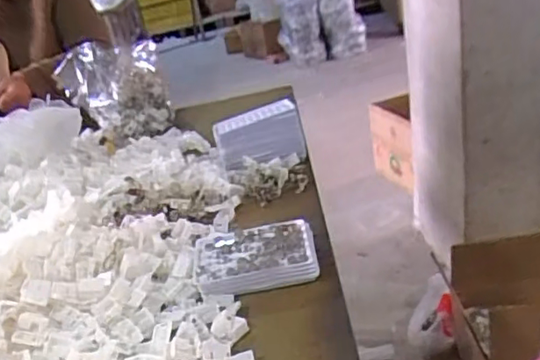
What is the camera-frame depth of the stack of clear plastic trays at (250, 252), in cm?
64.1
